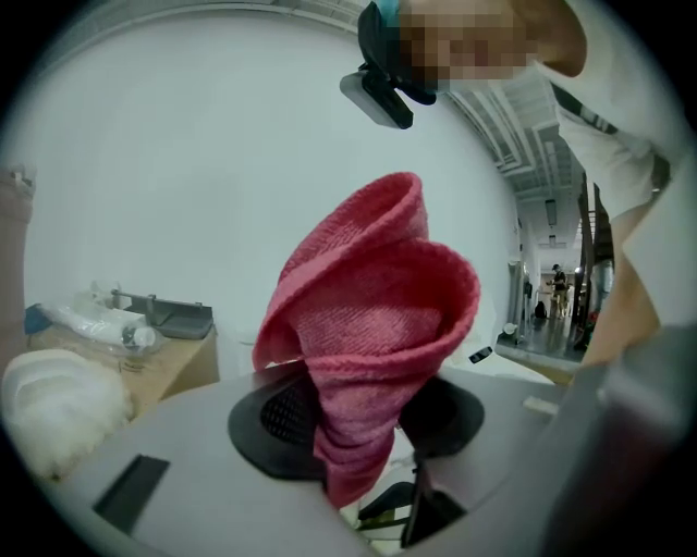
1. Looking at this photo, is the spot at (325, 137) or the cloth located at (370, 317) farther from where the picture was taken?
spot at (325, 137)
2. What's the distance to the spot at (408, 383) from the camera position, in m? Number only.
0.066
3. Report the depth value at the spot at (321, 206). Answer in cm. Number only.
53.0
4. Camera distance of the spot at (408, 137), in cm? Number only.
71.2
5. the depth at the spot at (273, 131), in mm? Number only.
444
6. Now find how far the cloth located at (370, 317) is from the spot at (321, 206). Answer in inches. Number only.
21.1
